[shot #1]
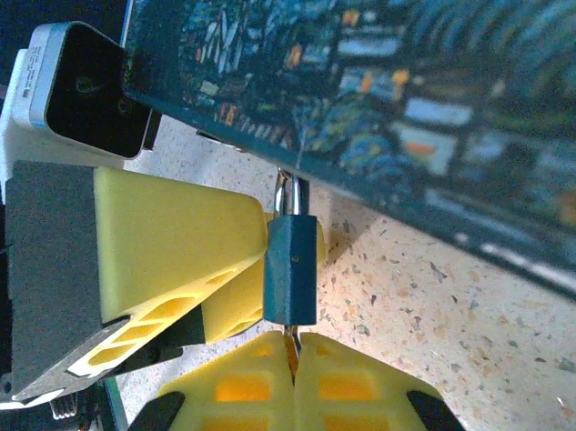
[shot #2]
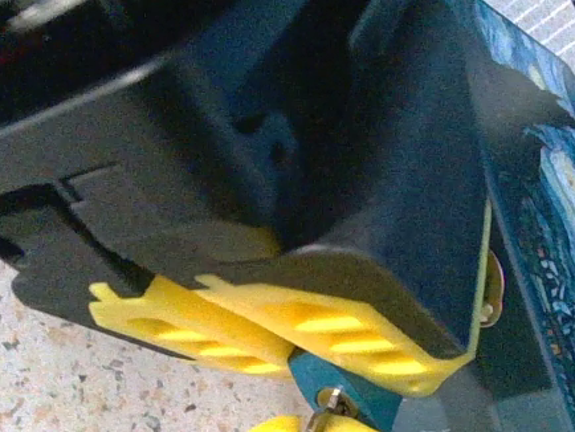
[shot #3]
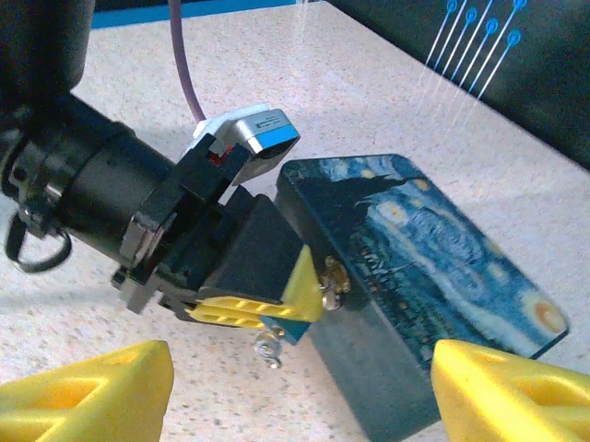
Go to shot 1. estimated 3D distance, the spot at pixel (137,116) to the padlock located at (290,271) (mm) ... 118
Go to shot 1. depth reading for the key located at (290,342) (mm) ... 83
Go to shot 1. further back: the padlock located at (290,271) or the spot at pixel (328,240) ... spot at pixel (328,240)
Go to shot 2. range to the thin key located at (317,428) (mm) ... 83
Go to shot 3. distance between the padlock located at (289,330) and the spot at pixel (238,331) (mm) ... 89
